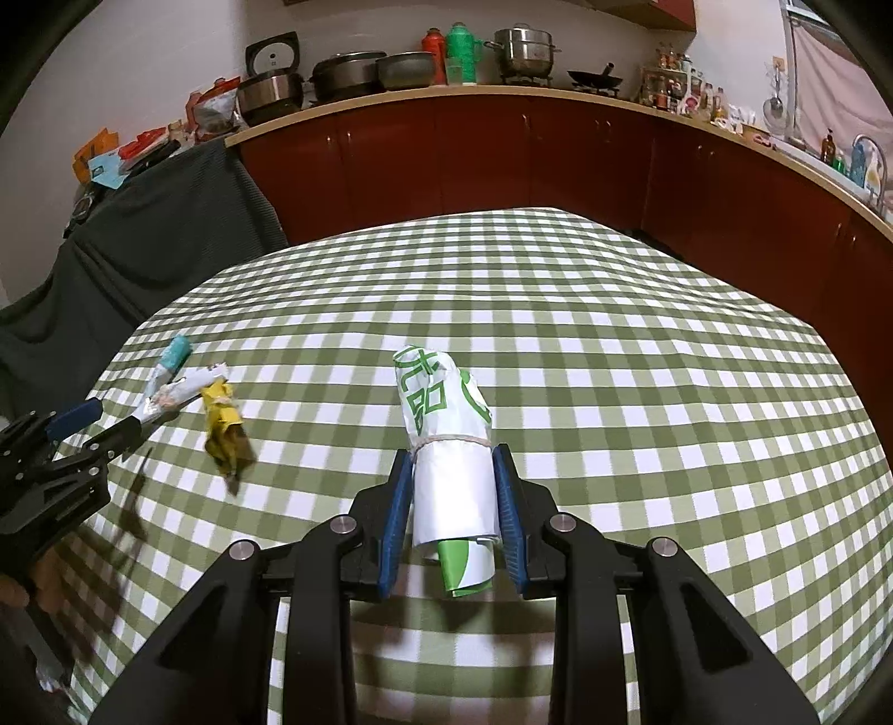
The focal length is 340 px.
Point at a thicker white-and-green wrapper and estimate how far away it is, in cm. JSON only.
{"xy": [447, 419], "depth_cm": 10.9}
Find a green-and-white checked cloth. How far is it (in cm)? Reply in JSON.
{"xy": [668, 404], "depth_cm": 17.2}
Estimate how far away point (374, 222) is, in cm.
118.9
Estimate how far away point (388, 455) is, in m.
0.166
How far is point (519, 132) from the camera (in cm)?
105.9
